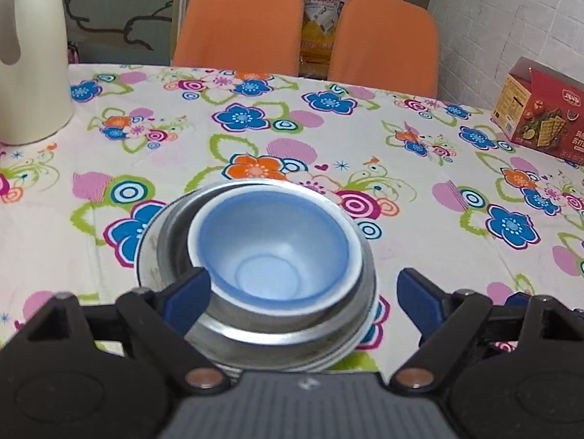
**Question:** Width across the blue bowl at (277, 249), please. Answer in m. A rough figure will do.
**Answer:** About 0.11 m.

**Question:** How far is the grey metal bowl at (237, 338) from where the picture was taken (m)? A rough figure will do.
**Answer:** 0.18 m from the camera.

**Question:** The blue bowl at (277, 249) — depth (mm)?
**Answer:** 279 mm, roughly.

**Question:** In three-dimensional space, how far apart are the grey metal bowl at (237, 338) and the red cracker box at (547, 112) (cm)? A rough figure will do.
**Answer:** It comes to 69 cm.

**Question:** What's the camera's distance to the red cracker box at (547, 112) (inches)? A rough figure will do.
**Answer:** I'd estimate 23 in.

